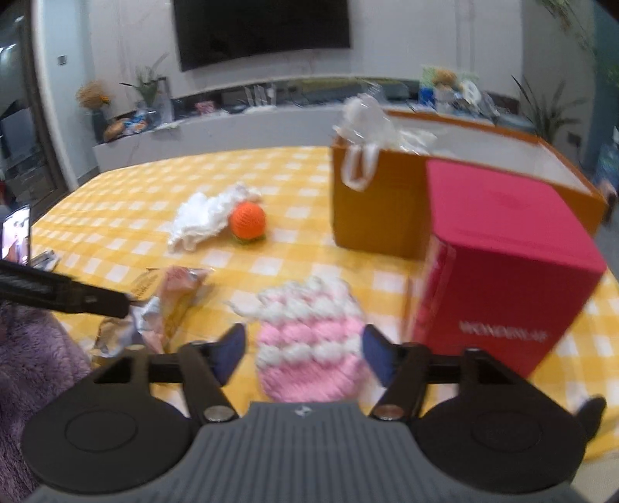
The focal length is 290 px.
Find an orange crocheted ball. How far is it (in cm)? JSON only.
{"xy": [248, 219], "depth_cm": 32.7}
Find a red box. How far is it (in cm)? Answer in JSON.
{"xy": [514, 267], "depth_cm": 12.1}
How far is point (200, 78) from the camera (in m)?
1.758
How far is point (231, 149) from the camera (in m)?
1.835
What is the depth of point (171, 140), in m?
1.854
